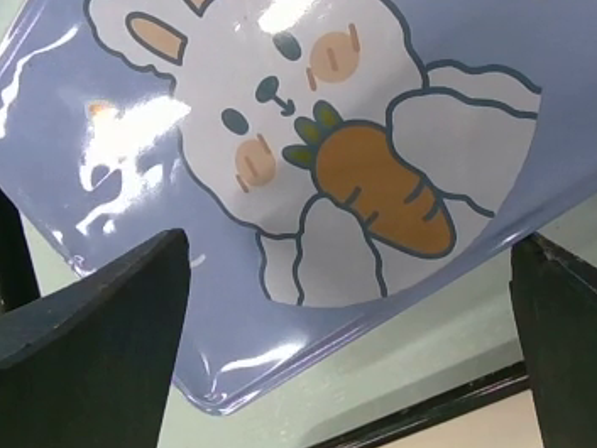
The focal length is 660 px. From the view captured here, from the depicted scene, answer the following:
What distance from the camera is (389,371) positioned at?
21.4 cm

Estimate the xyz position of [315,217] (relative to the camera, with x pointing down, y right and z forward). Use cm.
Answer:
(-0.2, 0.4, 15.8)

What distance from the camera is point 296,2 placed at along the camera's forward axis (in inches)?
5.41

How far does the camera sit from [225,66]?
15.1 centimetres

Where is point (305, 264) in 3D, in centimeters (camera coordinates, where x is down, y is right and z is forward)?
(1.0, 0.2, 16.4)

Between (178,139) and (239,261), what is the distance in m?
0.035

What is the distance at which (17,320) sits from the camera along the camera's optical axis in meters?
0.098

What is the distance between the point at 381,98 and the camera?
5.45 inches

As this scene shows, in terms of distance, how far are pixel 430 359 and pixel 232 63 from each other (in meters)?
0.110

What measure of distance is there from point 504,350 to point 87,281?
122 mm

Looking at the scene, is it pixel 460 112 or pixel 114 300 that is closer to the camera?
pixel 114 300

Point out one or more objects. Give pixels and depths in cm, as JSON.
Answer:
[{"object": "raised lid", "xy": [481, 14], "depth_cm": 12.2}]

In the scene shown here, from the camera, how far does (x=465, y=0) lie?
122mm

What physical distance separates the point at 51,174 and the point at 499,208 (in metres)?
0.123

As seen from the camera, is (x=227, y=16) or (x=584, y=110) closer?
(x=584, y=110)

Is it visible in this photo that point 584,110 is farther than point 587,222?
No

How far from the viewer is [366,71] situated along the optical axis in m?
0.137

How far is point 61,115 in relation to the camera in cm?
17.8
